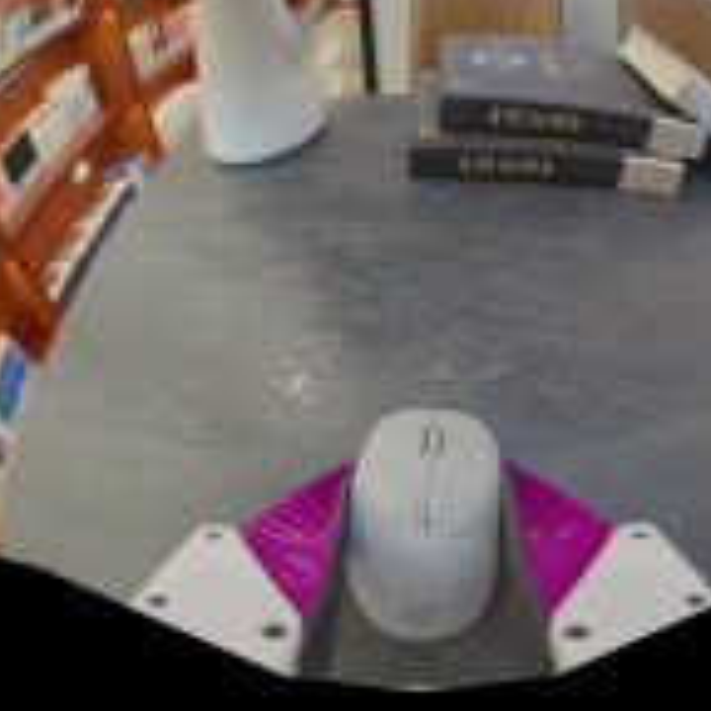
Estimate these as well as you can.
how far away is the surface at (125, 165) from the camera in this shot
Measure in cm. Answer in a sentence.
The distance from the camera to the surface at (125, 165) is 147.8 centimeters.
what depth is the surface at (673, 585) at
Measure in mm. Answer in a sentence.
The distance between the lens and the surface at (673, 585) is 63 millimeters.
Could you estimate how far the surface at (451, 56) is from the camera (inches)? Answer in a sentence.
The surface at (451, 56) sits 12.2 inches from the camera.
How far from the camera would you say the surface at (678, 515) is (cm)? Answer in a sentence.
Along the camera's viewing axis, the surface at (678, 515) is 15.9 centimeters out.
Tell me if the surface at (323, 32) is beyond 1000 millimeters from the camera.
yep
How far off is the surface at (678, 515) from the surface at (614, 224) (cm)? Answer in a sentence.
In the real scene, the surface at (614, 224) and the surface at (678, 515) are separated by 21.3 centimeters, point to point.
